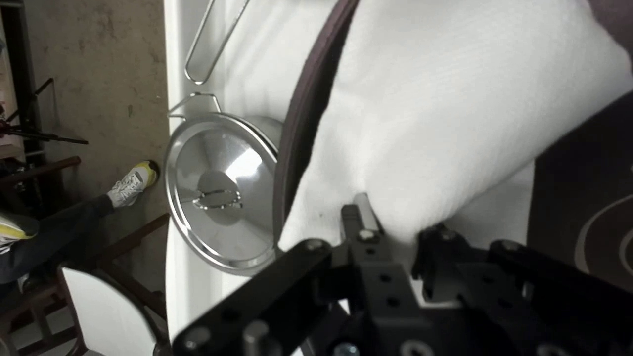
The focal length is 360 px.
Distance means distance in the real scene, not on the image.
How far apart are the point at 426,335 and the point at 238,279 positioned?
0.242 metres

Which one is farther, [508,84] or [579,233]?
[579,233]

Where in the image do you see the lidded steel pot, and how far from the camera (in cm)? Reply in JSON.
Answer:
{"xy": [222, 242], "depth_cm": 23.4}

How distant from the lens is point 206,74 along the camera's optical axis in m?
0.246

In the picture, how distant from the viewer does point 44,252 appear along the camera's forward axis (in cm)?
134.1

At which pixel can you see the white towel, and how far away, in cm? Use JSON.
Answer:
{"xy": [444, 108], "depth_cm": 12.5}

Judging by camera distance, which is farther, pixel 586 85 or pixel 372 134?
pixel 372 134

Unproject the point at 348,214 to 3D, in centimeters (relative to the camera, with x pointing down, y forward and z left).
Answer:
(1.4, 14.3, -1.3)

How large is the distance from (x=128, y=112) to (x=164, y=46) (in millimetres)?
383

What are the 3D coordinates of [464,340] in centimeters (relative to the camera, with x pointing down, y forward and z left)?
(3.8, 8.4, -3.4)

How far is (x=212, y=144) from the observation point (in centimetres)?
21.7

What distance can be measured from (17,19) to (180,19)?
216.7 cm

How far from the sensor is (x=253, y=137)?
19.7cm

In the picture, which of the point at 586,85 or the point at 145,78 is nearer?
the point at 586,85

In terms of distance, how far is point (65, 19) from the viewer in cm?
160.4

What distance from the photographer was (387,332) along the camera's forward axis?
75 mm

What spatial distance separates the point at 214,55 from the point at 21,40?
2.195m

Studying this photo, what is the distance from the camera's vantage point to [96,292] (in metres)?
1.197

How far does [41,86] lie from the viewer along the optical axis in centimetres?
182.2
